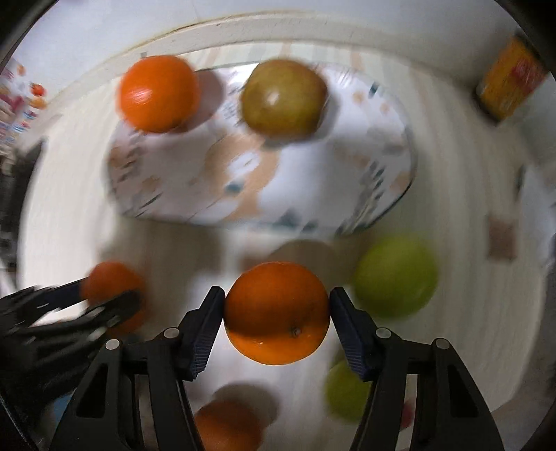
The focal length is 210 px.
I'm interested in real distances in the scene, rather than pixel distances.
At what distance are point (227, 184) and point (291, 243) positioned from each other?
0.223ft

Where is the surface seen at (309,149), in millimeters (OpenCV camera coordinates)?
(27, -69, 161)

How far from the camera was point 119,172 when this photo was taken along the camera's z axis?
16.5 centimetres

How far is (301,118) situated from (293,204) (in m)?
0.061

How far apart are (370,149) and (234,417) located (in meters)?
0.234

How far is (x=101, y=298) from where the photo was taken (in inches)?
4.63

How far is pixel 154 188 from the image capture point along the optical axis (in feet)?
0.554

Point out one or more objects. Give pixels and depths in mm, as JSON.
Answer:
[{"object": "green apple", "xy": [394, 276], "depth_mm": 103}]

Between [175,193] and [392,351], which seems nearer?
[392,351]

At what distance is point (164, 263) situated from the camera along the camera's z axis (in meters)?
0.169

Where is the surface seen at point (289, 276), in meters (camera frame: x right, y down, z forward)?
(0.007, 0.020, 0.106)

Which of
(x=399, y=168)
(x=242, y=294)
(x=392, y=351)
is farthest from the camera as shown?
(x=399, y=168)

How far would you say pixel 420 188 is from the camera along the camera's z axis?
0.155 m

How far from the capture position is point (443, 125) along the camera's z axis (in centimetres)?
16.0

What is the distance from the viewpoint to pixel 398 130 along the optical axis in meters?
0.139

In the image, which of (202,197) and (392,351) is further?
(202,197)

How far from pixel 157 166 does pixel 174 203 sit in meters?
0.053

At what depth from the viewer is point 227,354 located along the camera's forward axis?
153mm
